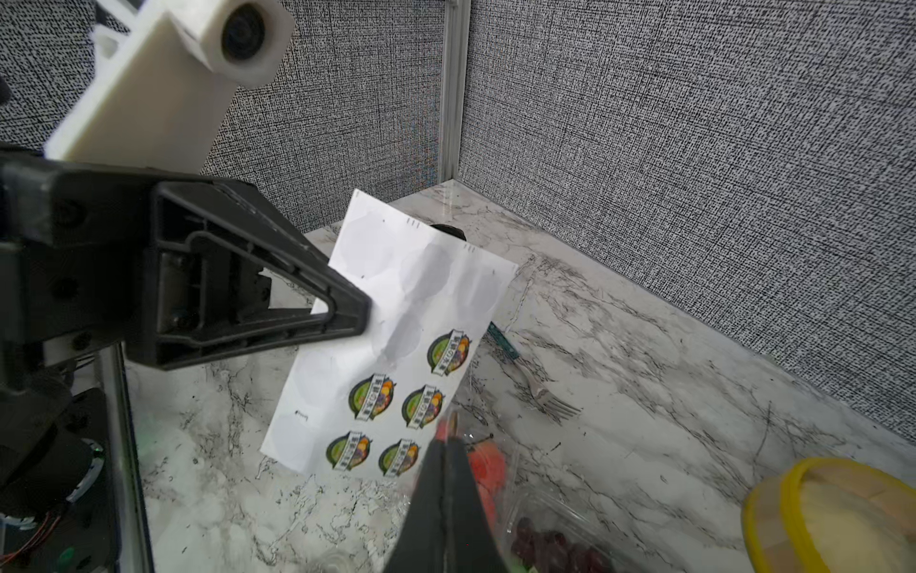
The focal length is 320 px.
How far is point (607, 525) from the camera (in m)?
0.324
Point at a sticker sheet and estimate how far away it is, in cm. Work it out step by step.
Position in the image: (370, 387)
Opposite edges: (321, 473), (436, 229)
Size in the image = sqrt((436 - 321)**2 + (473 - 229)**2) = 270 px
Real size ~ 11.2 cm
Depth = focal length * real size / size in the image = 320 * 11.2 / 270 = 13.3 cm
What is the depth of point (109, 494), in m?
0.315
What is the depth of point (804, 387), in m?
0.451
